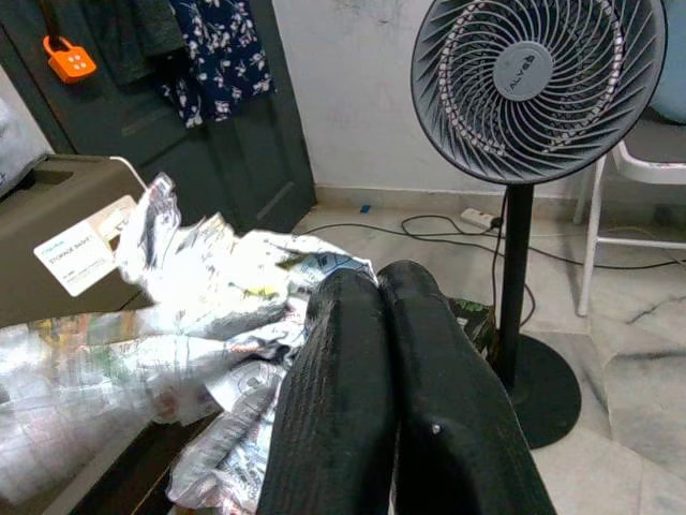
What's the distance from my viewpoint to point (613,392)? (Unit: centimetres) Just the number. 86.4
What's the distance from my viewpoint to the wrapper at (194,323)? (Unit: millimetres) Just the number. 102
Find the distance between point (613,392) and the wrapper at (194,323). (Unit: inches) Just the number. 38.7
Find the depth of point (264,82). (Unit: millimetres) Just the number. 1168
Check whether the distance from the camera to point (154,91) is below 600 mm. No
